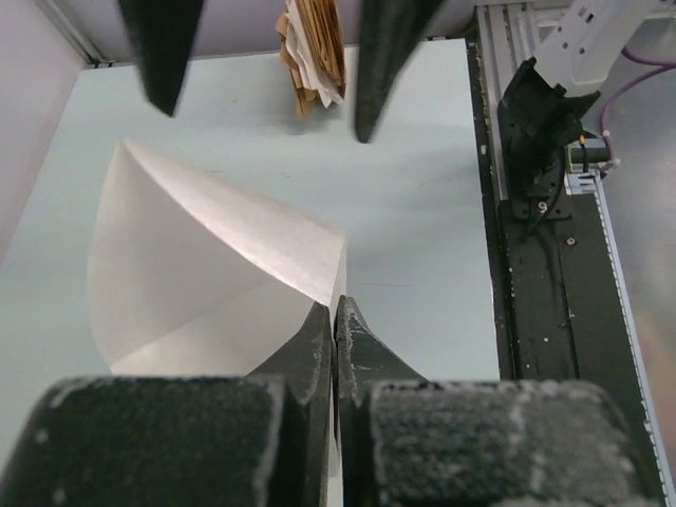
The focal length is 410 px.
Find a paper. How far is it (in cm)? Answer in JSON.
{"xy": [311, 32], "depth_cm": 56.3}
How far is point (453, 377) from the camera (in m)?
0.465
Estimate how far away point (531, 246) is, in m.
0.510
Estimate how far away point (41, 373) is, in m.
0.528
